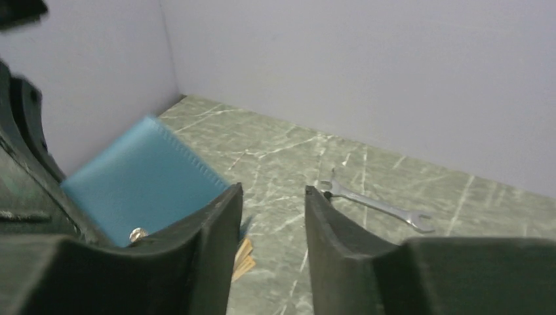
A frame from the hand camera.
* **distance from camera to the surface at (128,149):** 6.1 inches
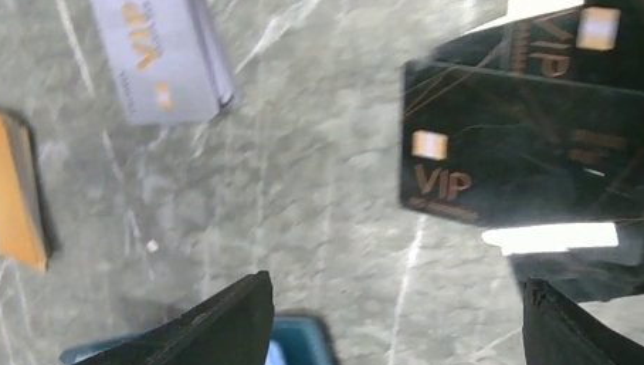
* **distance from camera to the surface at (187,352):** 3.9 inches
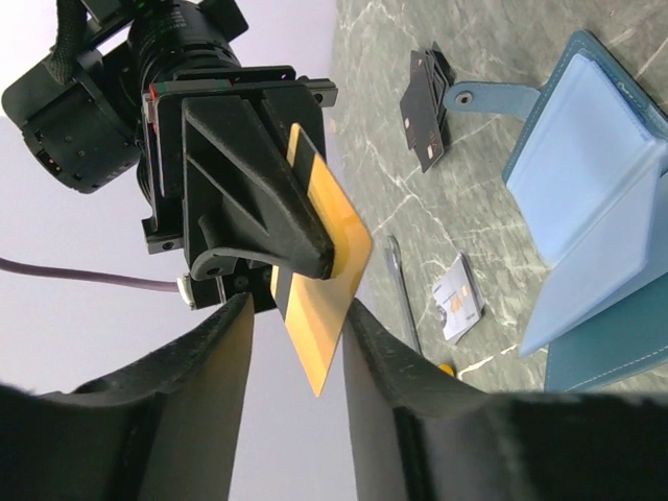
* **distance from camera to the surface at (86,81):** 9.1 inches
